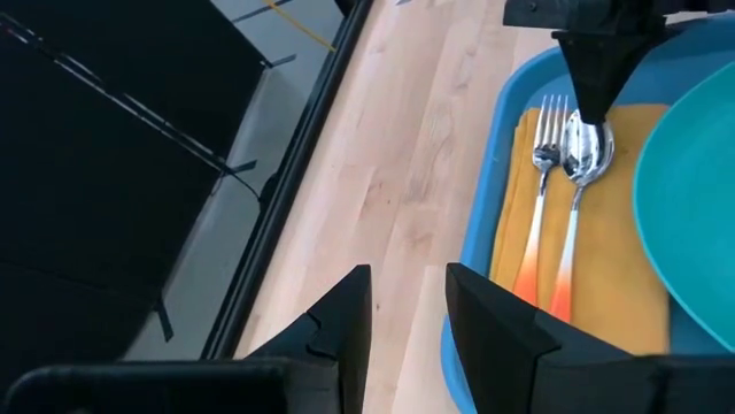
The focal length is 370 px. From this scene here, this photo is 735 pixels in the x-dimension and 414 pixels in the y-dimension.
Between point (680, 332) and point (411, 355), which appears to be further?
point (411, 355)

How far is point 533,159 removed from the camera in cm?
32.2

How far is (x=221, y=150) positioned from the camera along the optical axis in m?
2.215

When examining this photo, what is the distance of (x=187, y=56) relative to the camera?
2064 millimetres

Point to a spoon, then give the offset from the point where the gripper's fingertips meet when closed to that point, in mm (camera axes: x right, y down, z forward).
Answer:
(580, 171), offset (158, -50, 186)

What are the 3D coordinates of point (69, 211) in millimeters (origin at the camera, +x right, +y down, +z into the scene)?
(-1329, 3, 1621)

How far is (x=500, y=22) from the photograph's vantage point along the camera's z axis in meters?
0.443

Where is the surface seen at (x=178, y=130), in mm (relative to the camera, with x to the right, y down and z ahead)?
(-1045, -434, 2011)

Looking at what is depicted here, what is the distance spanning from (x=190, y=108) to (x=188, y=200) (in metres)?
0.514

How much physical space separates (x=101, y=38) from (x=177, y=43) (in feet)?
1.247

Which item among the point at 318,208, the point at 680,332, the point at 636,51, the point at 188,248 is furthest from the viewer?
the point at 188,248

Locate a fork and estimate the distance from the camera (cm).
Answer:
(543, 171), 31.4 cm

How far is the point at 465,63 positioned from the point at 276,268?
33.2 centimetres

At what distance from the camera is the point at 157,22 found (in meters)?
1.934

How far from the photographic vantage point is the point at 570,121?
0.318m

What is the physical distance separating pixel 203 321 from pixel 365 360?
1.796 metres

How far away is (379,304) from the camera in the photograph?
13.67 inches

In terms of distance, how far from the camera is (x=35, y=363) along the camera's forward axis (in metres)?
1.562

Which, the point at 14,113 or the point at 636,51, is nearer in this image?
the point at 636,51
